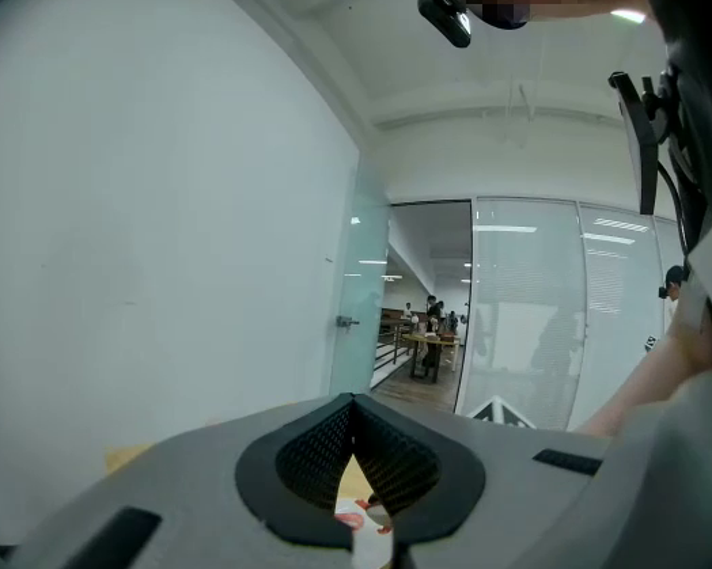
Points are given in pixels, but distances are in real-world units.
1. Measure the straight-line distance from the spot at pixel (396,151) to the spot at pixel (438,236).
The distance of the spot at pixel (396,151) from the spot at pixel (438,236) is about 1.31 metres.
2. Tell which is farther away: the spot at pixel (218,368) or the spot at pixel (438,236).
Between the spot at pixel (218,368) and the spot at pixel (438,236), the greater distance from the camera belongs to the spot at pixel (438,236).
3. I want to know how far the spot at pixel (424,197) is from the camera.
The depth of the spot at pixel (424,197) is 2.07 metres.
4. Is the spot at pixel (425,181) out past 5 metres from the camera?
nope
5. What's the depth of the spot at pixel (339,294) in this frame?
Relative to the camera, the spot at pixel (339,294) sits at a depth of 1.50 metres.
